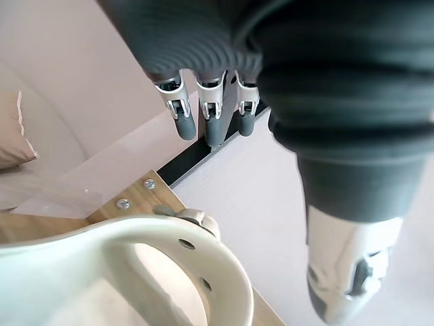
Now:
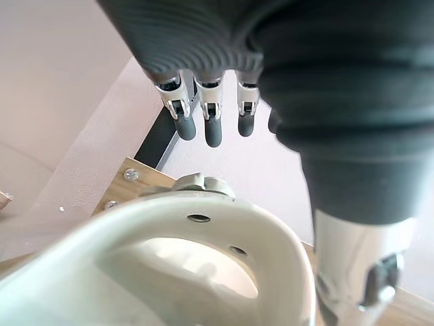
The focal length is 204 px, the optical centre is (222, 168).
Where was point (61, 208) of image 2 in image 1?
[86, 191]
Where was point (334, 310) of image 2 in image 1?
on the gripper
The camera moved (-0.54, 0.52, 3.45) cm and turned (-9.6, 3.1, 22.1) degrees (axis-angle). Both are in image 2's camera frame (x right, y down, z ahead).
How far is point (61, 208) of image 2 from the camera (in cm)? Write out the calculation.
Match in image 1: (86, 191)
Lens distortion: small
Without the rotation = (86, 191) rotated by (9.6, -3.1, -22.1) degrees = (86, 210)
Shift in x = 86 - 61 = 25 px
Pixels from centre = 86 - 222 = -136 px
Depth = (focal length * move right - pixels from centre * move ahead) / shift = (204 * (-0.54) - (-136) * 3.45) / 25 = (-110.16 - (-469.2)) / 25 = 359.04 / 25 = 14.4 cm
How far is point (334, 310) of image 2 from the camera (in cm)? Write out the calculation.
Match in image 1: it moves with the camera, so can't triangulate
Depth ≈ 7.4 cm
